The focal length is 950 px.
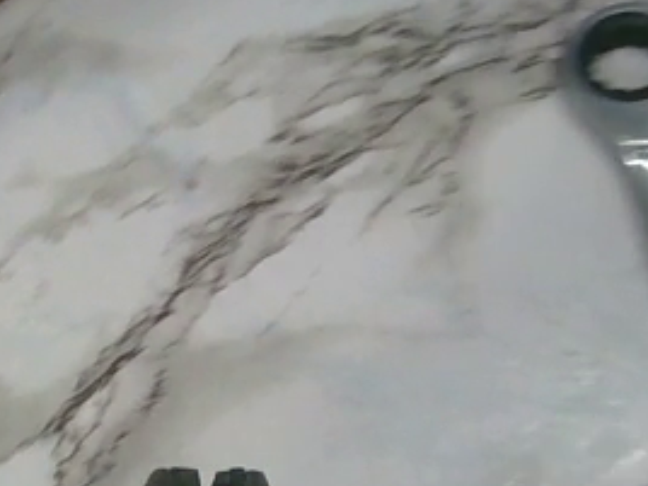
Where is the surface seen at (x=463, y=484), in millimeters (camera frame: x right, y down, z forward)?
(31, 55, 213)

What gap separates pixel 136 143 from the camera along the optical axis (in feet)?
0.89

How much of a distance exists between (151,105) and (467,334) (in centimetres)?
11.5

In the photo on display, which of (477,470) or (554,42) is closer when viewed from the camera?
(477,470)

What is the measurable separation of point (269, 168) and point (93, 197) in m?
0.05

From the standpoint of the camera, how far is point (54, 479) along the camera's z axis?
0.761 ft

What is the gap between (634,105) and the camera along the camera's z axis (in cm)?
23.8

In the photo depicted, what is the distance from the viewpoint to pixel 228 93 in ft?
0.90

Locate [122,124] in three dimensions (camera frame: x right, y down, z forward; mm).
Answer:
(-58, -34, 277)

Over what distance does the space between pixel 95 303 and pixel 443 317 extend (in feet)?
0.30

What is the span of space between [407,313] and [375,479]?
0.138 ft

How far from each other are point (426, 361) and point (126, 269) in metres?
0.09

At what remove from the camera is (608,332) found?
0.22 m

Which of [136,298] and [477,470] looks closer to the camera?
[477,470]

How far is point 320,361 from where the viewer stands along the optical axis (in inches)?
9.18

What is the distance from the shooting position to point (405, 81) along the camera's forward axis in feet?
0.87

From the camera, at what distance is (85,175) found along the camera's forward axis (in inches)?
10.68

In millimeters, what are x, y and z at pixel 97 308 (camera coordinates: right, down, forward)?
(-61, 18, 251)

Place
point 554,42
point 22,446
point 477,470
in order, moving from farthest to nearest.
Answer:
1. point 554,42
2. point 22,446
3. point 477,470

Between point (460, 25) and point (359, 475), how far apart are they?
0.13 meters

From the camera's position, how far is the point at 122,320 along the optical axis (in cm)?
24.8

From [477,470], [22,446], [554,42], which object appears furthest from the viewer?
[554,42]
